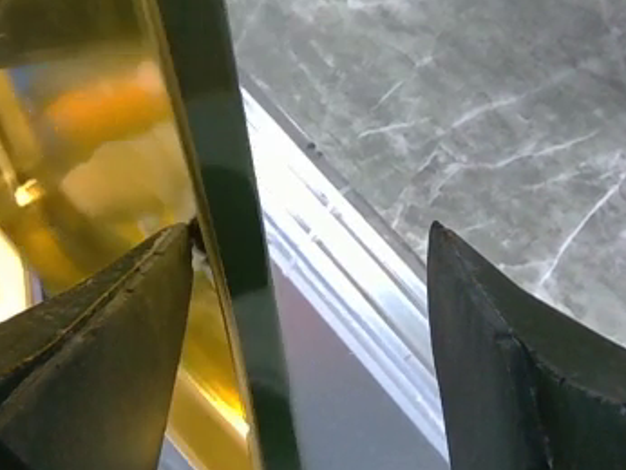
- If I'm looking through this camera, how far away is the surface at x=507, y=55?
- 12.9 in.
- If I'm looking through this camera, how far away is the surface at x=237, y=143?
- 4.9 in.
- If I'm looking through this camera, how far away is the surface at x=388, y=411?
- 19.2 in.
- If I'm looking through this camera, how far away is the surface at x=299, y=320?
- 20.3 in.
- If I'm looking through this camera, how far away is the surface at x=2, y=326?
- 3.7 in.
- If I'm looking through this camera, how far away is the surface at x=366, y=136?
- 16.0 in.
